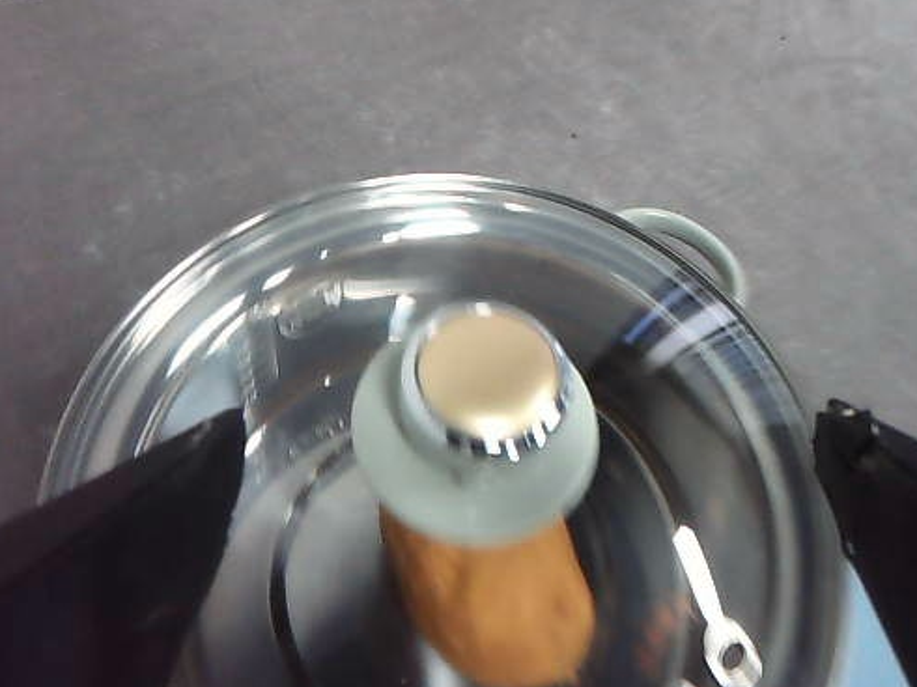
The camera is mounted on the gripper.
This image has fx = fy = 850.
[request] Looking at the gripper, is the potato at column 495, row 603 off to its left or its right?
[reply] left
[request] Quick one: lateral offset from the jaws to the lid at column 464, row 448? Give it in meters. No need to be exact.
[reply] left: 0.02 m
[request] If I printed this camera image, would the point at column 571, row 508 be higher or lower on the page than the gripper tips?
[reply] lower
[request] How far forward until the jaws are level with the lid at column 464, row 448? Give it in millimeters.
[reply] about 74 mm
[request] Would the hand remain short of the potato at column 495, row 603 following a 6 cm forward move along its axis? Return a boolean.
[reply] true
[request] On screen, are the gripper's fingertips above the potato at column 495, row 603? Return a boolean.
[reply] true
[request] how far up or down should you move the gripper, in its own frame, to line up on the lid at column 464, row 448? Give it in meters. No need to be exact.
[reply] down: 0.05 m
